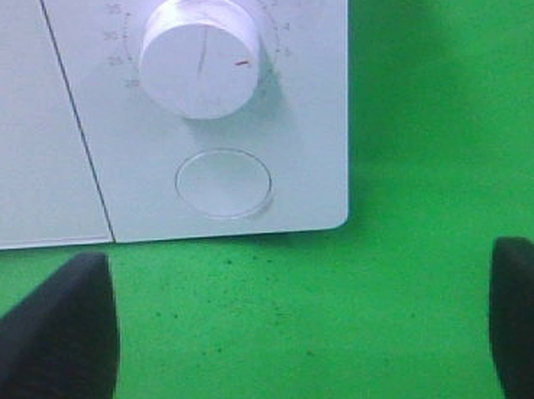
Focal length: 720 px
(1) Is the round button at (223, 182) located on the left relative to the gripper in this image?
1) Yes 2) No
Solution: 1
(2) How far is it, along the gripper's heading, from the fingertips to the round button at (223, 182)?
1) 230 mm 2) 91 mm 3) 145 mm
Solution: 3
